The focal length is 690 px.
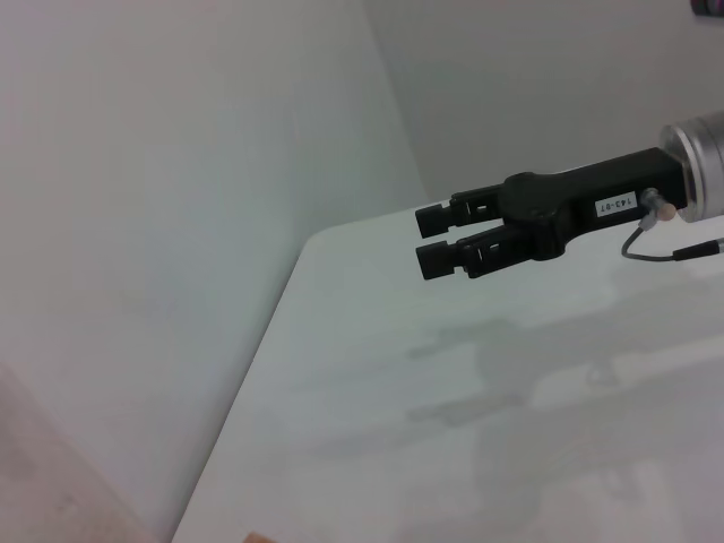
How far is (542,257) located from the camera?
25.9cm

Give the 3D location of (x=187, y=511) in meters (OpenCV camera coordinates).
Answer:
(-0.083, 0.119, 0.349)

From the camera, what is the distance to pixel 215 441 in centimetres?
39.0

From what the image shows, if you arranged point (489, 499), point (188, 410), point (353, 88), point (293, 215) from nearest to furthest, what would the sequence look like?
point (489, 499)
point (188, 410)
point (293, 215)
point (353, 88)

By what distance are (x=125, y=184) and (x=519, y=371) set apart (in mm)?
219

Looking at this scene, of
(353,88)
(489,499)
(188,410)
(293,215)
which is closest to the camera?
(489,499)

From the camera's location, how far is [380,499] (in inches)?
12.33

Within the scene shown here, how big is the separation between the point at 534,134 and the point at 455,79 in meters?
0.102

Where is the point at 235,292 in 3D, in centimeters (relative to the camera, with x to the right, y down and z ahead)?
(-7.3, 1.1, 43.0)

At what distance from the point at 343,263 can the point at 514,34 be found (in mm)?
332

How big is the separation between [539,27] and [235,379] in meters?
0.461

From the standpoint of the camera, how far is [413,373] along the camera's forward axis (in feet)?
1.217

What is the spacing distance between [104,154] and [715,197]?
0.270m

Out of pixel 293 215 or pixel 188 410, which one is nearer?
pixel 188 410

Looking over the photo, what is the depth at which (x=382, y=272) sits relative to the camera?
46.4 centimetres

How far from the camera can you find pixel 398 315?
41.7 cm

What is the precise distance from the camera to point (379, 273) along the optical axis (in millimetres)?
464

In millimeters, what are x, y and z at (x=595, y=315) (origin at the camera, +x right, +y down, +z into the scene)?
(125, 21, 357)

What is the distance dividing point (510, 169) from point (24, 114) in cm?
55.8

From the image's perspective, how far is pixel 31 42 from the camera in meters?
0.306

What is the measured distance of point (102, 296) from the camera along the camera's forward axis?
0.324m

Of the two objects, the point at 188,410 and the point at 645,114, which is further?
the point at 645,114

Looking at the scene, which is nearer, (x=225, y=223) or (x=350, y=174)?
(x=225, y=223)
